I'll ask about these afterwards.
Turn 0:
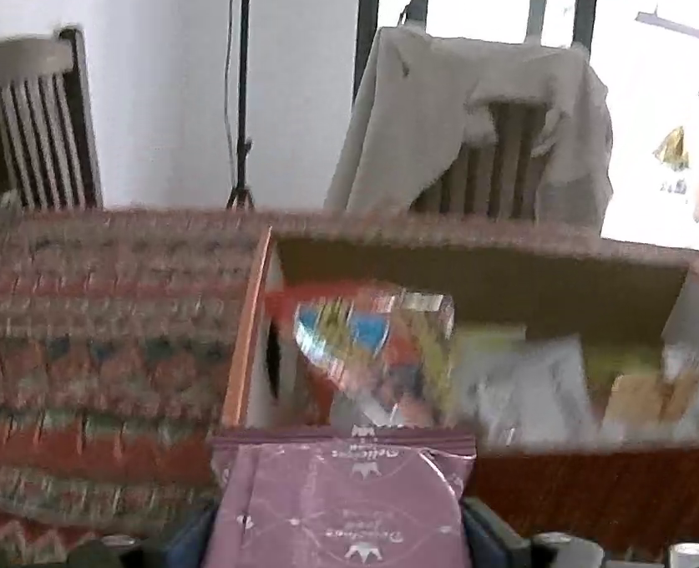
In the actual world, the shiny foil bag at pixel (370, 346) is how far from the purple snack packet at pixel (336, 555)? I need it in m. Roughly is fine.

Around 0.2 m

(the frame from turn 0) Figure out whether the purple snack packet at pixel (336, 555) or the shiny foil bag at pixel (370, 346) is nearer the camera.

The purple snack packet

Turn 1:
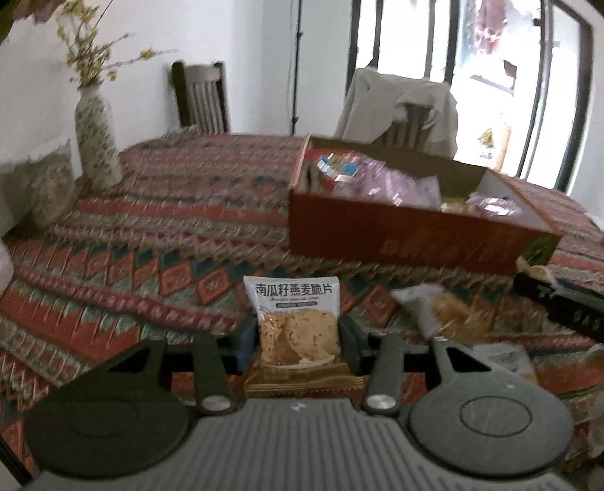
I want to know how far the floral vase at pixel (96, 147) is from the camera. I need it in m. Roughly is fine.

Around 0.4 m

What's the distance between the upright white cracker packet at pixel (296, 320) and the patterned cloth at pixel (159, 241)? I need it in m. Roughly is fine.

Around 0.2 m

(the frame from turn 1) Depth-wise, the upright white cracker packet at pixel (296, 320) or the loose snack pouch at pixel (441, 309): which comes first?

The upright white cracker packet

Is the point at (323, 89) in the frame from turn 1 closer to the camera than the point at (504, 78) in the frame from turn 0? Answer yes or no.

No

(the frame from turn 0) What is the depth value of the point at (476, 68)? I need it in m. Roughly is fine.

Around 1.2 m

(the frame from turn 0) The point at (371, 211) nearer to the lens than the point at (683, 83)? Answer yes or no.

Yes

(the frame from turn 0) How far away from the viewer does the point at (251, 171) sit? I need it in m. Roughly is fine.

Around 1.9 m

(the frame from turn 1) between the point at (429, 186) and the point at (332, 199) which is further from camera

The point at (429, 186)

